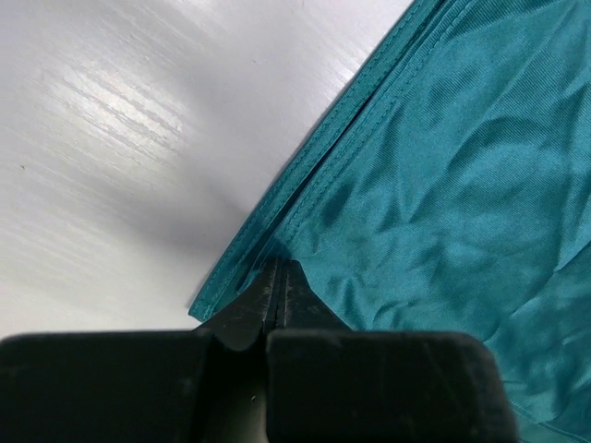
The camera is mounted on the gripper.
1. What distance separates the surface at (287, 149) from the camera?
The depth is 13.0 cm.
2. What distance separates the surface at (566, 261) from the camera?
The depth is 17.7 cm.
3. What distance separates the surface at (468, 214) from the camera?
The depth is 15.4 cm.
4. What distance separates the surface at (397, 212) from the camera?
The depth is 14.8 cm.
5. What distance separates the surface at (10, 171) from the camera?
The depth is 12.0 cm.
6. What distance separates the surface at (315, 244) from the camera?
The depth is 15.0 cm.
